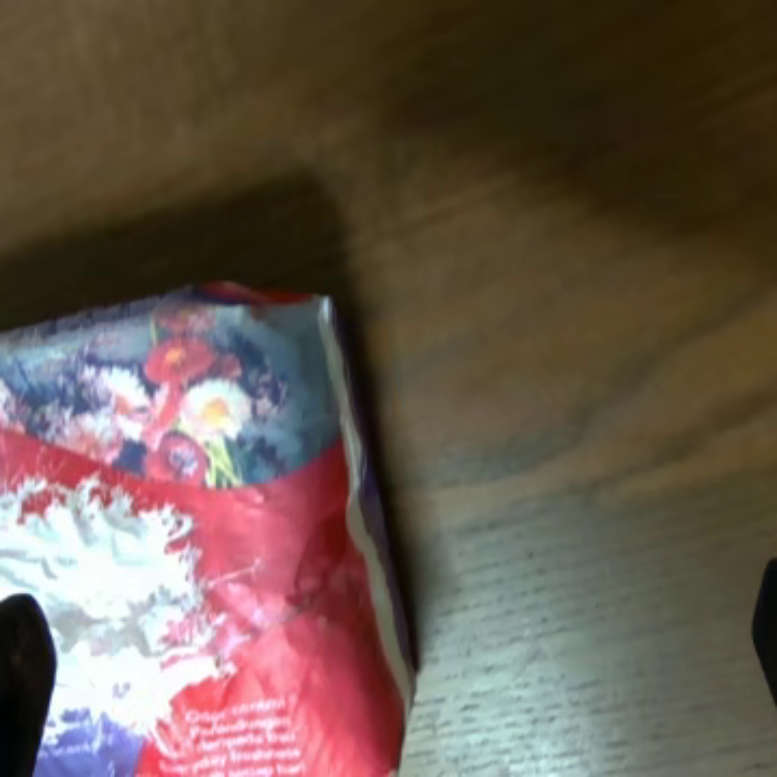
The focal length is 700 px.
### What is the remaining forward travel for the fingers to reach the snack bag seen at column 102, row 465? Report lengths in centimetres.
About 5.7 centimetres.

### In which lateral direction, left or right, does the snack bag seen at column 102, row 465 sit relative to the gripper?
Left.

